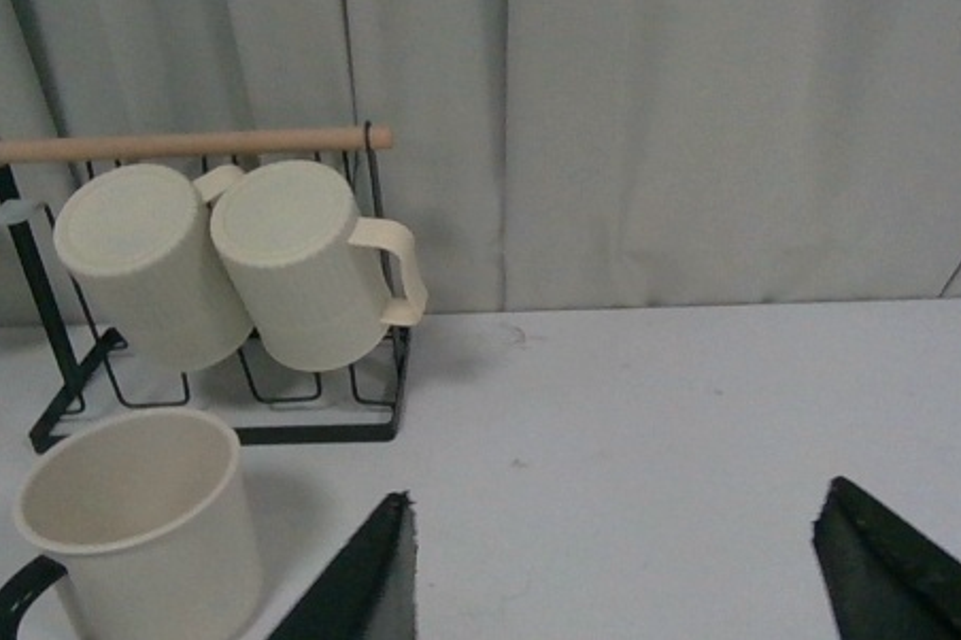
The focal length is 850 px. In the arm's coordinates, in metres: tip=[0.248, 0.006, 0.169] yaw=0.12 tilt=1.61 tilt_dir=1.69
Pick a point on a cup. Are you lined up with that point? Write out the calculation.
Cup: at (132, 513)
Going straight down, the gripper lands: below the image
Error right in the image ≈ -0.203 m
Error up in the image ≈ 0.247 m
Image right, in the arm's axes = (cos(yaw), sin(yaw)) = (cos(0.12), sin(0.12)) = (0.993, 0.120)
Image up, in the arm's axes = (-sin(yaw), cos(yaw)) = (-0.120, 0.993)
Move = error right × image right + error up × image up = -0.203 × (0.993, 0.120) + 0.247 × (-0.120, 0.993) = (-0.231, 0.221) m
New position = tip + move = (0.248, 0.006) + (-0.231, 0.221) = (0.017, 0.227) m
Distance to move = √((-0.231)² + 0.221²) = 0.320 m
Lined up (within 0.02 m)? 0.320 ≥ 0.02, so no
